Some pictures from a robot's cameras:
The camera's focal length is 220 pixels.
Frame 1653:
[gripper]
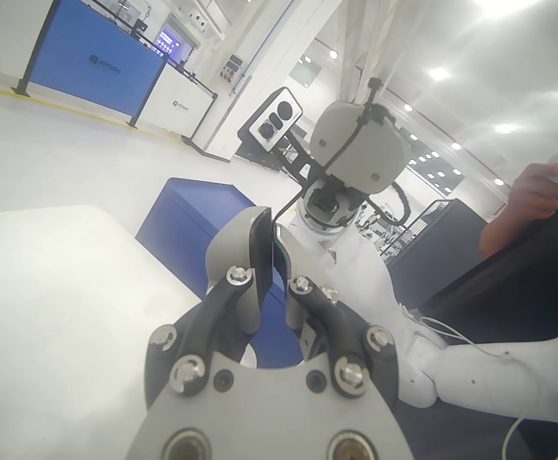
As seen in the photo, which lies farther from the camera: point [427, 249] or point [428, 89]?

point [428, 89]

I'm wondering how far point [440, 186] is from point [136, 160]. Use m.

7.13 m

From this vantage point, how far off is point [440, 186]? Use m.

6.05 m

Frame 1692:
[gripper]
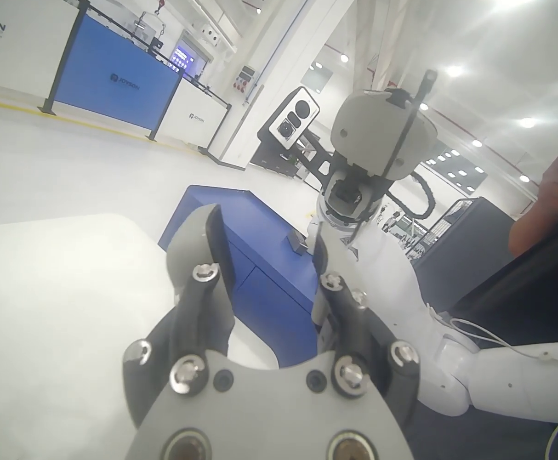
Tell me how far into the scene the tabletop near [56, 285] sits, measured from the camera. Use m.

0.35 m

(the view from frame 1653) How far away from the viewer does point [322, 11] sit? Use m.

3.52 m

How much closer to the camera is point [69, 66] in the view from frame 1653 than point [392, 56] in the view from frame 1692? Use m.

2.85 m

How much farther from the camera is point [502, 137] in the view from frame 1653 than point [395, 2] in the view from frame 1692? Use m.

0.88 m

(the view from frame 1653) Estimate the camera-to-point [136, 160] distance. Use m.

2.52 m

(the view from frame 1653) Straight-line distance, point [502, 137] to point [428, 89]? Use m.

1.89 m

